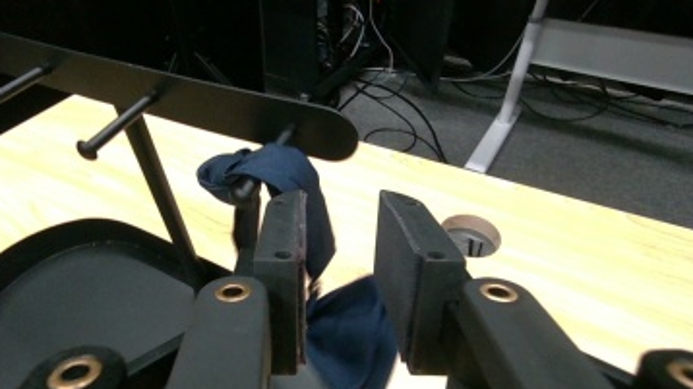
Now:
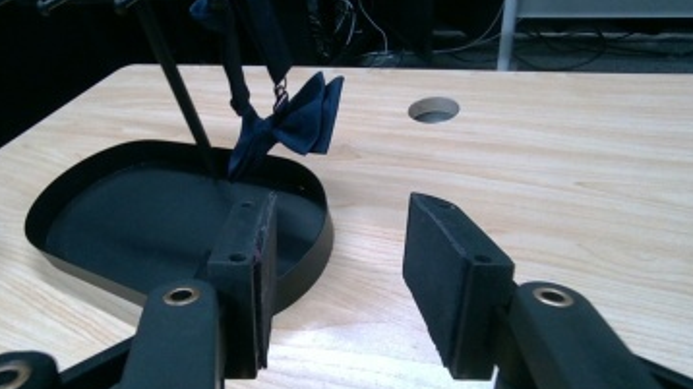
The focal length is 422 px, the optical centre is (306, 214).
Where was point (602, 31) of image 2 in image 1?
[607, 87]
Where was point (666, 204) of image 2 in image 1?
out of view
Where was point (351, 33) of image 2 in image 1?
[357, 46]
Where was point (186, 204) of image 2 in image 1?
[157, 323]
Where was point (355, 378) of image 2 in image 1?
out of view
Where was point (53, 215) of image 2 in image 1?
out of view
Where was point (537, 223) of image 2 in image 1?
out of view
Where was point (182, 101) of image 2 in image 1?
[168, 215]
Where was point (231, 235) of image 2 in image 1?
on the gripper
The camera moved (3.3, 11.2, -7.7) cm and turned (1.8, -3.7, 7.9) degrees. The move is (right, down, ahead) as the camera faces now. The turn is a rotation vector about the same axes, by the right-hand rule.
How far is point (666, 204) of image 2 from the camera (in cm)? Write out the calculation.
In image 1: out of view, so can't triangulate
Depth by eye ~ 27.9 cm
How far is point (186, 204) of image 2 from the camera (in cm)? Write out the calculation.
In image 1: (157, 323)
Lens distortion: small
With the camera's turn undone = (157, 323) rotated by (-1.8, 3.7, -7.9) degrees = (203, 352)
Parallax in y = 352 - 204 = 148 px
Pixels from centre = 352 - 214 = 138 px
Depth = (focal length * move down - pixels from centre * move ahead) / parallax = (422 * 11.2 - 138 * (-7.7)) / 148 = (4726.4 - (-1062.6)) / 148 = 5789 / 148 = 39.1 cm
